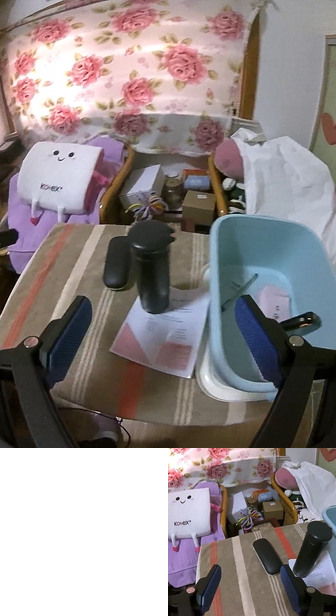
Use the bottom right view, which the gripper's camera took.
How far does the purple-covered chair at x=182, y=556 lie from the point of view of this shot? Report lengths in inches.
24.1
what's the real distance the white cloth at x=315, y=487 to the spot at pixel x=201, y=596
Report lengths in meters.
0.887
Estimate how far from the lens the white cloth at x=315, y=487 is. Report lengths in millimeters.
714
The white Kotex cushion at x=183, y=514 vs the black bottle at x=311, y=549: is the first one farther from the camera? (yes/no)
yes
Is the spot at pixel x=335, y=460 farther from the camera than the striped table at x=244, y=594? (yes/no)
yes
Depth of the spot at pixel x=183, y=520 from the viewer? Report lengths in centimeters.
58.9
